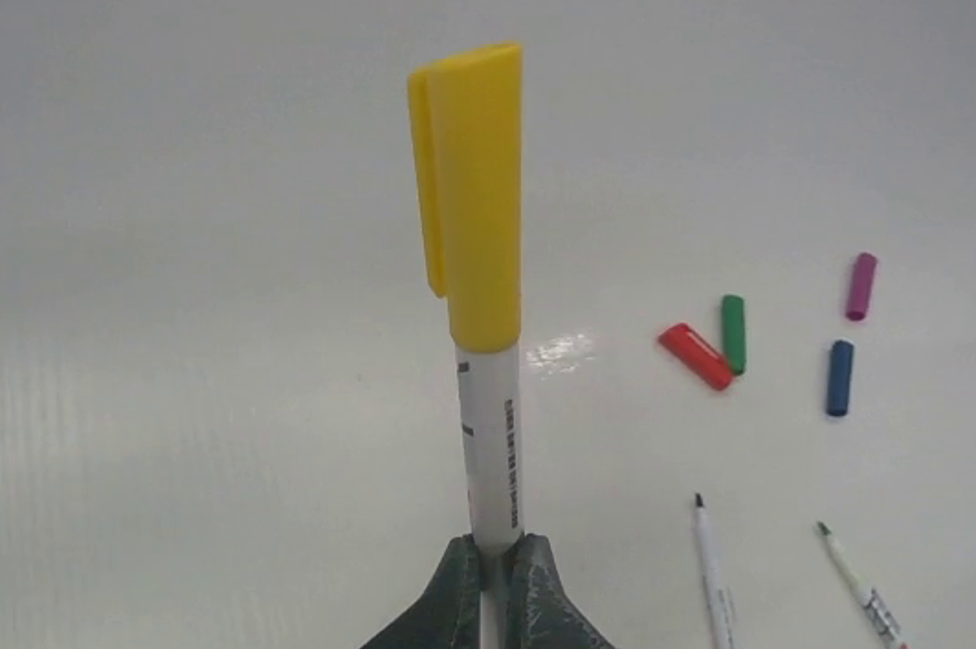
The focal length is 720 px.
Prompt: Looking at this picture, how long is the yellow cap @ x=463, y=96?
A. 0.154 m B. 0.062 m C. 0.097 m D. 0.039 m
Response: D

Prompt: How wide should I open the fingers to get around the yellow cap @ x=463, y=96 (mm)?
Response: 13 mm

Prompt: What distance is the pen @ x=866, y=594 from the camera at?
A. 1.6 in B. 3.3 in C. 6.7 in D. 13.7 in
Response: D

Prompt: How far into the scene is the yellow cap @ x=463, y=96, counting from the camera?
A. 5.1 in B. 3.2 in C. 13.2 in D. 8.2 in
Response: B

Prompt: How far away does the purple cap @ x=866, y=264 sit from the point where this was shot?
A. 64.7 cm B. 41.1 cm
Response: B

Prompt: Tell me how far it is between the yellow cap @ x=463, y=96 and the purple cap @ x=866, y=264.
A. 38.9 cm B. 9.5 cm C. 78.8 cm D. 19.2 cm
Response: A

